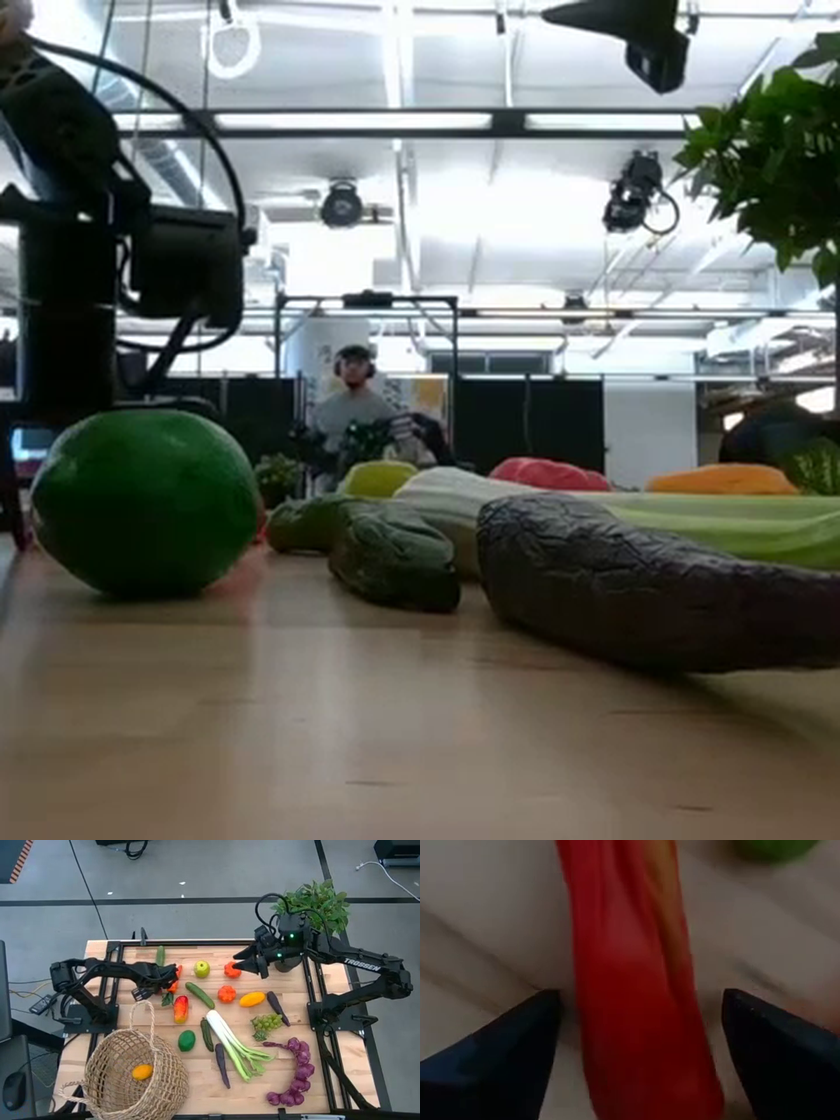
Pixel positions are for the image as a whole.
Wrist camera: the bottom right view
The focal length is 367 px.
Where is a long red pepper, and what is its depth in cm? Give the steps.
Location: (630, 963)
Opposite edges: (572, 947), (687, 926)
Span in the image = √((687 - 572)² + (947 - 926)²) = 117 px
Actual span ≈ 2.7 cm
Depth = focal length × actual span / span in the image = 367 × 2.7 / 117 = 8.5 cm
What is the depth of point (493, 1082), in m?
0.062
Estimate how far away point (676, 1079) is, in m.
0.086
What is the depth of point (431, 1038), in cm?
10.9
